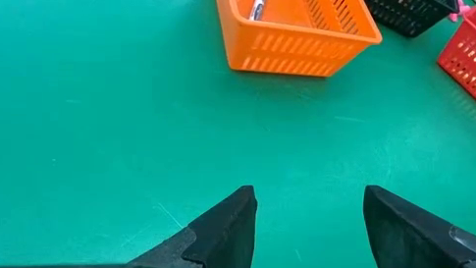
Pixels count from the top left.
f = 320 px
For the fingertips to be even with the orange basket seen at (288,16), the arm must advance 22.2 centimetres.
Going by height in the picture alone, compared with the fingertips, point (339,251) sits lower.
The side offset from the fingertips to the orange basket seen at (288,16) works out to 0.4 centimetres to the left.
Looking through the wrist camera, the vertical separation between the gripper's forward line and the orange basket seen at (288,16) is 6.8 centimetres up.
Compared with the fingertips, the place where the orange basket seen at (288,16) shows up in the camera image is higher.
